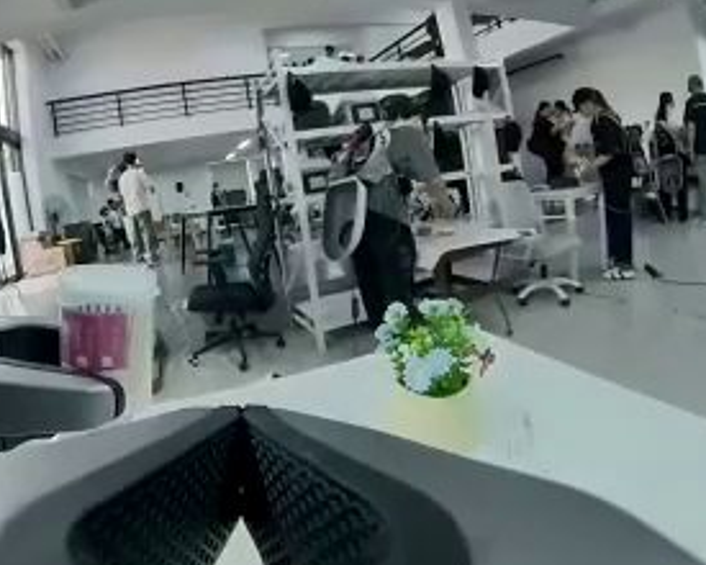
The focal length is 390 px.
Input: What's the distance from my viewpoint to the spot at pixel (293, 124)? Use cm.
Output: 229.2
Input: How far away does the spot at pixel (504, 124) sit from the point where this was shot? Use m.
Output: 3.111
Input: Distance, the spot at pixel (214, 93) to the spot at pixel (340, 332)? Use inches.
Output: 137.7
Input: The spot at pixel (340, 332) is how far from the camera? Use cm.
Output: 290.4
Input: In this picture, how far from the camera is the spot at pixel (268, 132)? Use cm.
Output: 272.8
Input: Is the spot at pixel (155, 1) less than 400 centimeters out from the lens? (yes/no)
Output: yes
